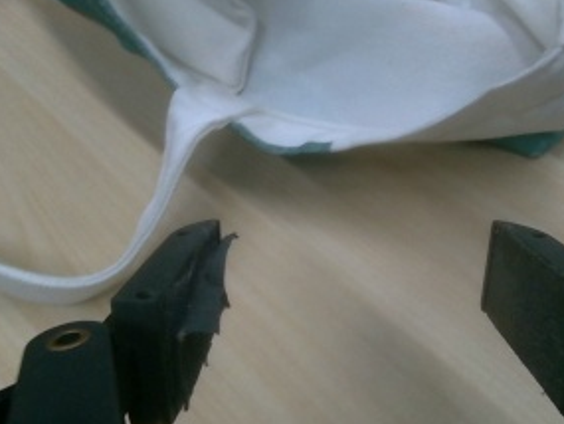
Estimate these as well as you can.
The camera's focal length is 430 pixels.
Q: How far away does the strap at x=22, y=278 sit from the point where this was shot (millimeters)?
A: 169
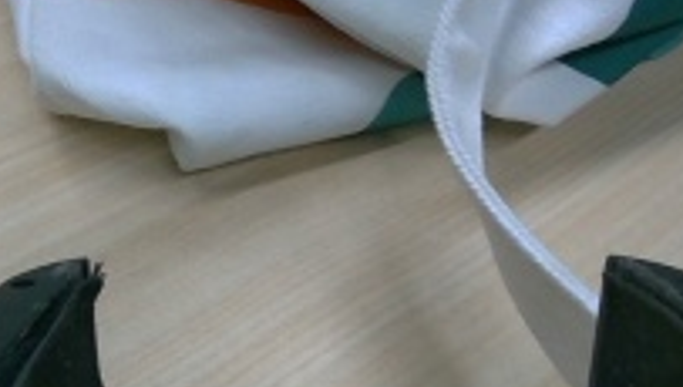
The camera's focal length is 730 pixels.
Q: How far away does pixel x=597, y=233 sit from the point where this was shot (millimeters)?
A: 188
